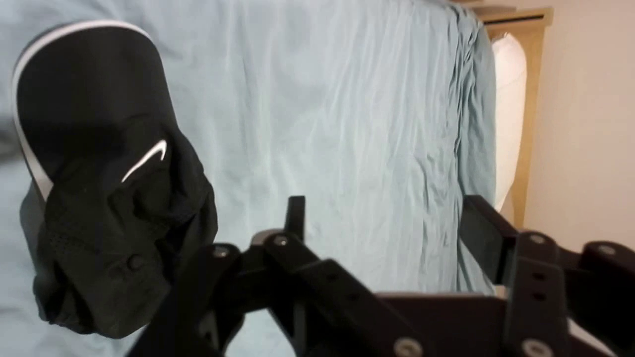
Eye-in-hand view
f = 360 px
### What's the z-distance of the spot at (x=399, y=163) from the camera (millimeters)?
843mm

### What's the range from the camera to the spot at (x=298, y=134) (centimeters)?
54.0cm

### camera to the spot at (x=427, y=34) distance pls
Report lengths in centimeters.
89.2cm

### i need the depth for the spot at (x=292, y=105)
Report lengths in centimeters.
52.0cm

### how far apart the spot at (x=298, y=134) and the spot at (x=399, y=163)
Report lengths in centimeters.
37.2cm

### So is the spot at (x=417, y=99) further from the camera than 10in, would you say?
yes

